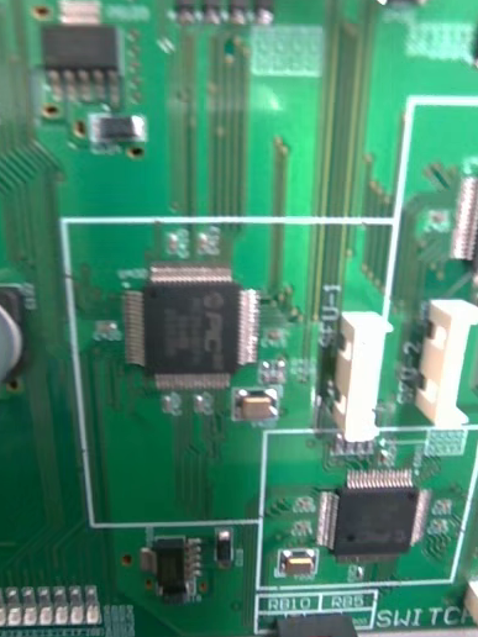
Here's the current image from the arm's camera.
Question: Is the distance from the camera to the surface at [465, 590] greater than the distance to the surface at [152, 101]? Reply YES or NO.
Answer: YES

Question: Based on this photo, what's the distance between the surface at [221, 563] and the surface at [152, 101]?
Answer: 53 mm

Question: Estimate depth: the surface at [239, 552].
Answer: 60 mm

Question: How far does the surface at [26, 590] lie from the point of view of this shot?
Answer: 58 mm

Question: Give me the range from the camera to the surface at [221, 563].
Answer: 59 mm

Question: From the viewpoint of this shot, is the surface at [110, 511] under 38 mm away? Reply YES or NO.
Answer: NO

Question: How far is the surface at [330, 573] from me, looking through this camera?
Answer: 62 mm

